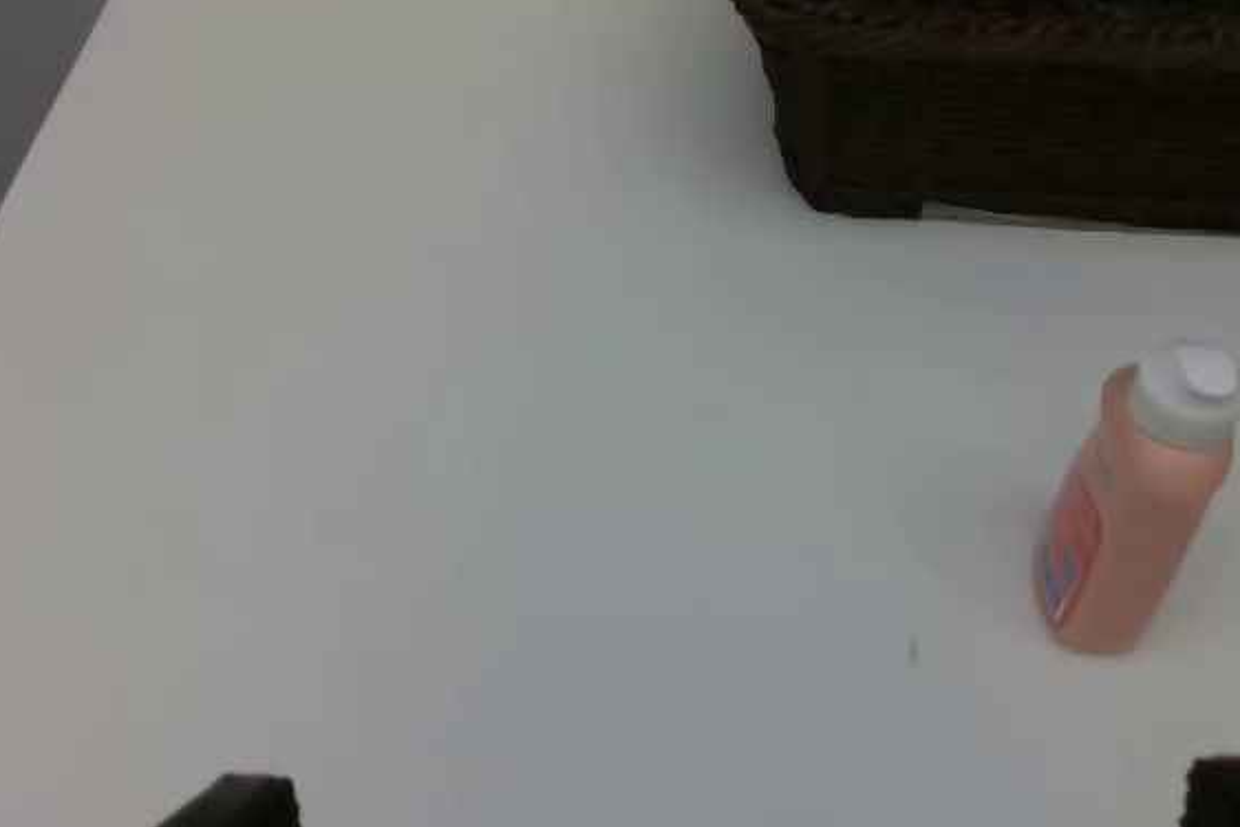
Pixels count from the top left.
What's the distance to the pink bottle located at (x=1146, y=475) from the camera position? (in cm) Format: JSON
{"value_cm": 34.2}
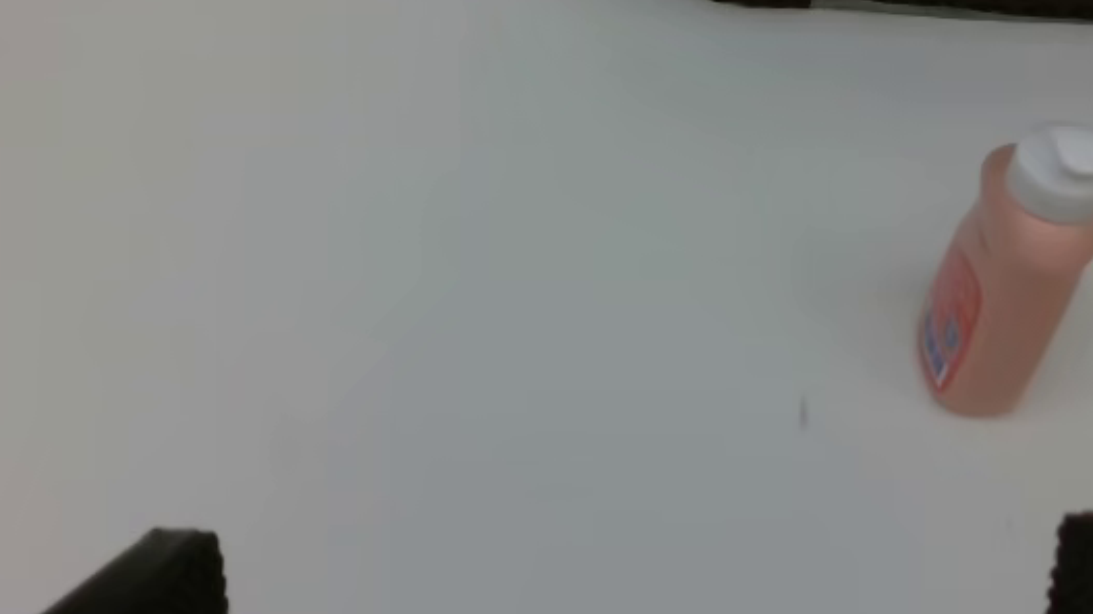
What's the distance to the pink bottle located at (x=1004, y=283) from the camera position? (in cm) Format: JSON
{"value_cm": 35.4}
